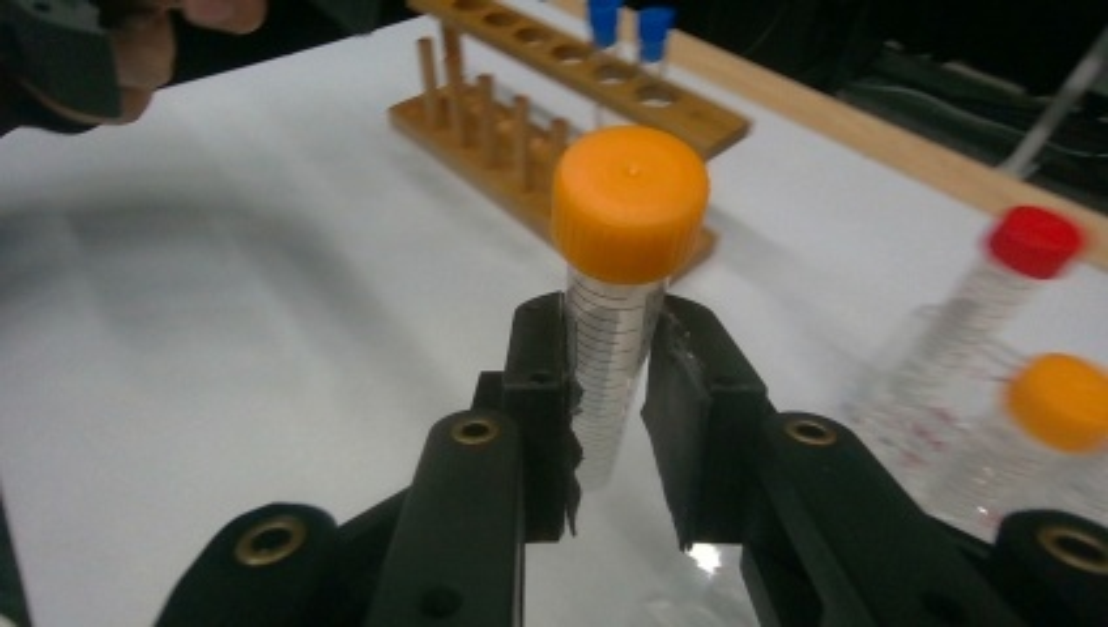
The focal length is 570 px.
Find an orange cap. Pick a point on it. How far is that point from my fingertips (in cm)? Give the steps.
Where the fingertips would meet: at (597, 356), depth ≈ 11.2 cm
Orange cap: at (633, 176), depth ≈ 6.1 cm
Ahead = object depth - fingertip depth = 6.1 - 11.2 = -5.1 cm
Right of the fingertips ≈ 0.0 cm
Down from the fingertips ≈ -2.3 cm
Distance = √(ahead² + right² + down²) = √((-5.1)² + 0.0² + (-2.3)²) = 5.6 cm
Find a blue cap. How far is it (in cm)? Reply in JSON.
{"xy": [651, 35], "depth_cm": 25.7}
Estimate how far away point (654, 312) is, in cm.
8.2
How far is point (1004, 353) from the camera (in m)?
0.285
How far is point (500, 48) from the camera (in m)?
0.322
